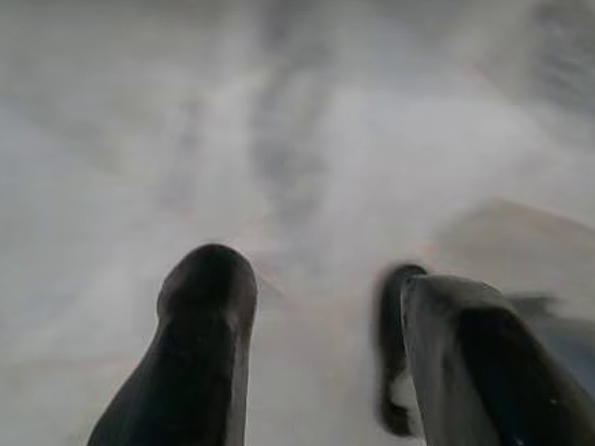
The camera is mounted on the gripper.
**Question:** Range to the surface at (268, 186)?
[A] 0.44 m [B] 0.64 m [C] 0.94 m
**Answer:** B

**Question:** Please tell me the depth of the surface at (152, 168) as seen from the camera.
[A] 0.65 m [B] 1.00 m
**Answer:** A

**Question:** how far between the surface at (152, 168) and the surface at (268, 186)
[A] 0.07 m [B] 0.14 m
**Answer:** B

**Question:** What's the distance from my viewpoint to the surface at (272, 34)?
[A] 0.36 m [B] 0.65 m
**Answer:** B

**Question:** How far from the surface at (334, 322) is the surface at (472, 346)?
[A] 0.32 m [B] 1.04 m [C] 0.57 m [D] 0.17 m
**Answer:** C

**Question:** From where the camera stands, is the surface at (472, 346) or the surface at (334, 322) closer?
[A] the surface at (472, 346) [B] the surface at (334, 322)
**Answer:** A

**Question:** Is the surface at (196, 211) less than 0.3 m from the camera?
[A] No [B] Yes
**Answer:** A

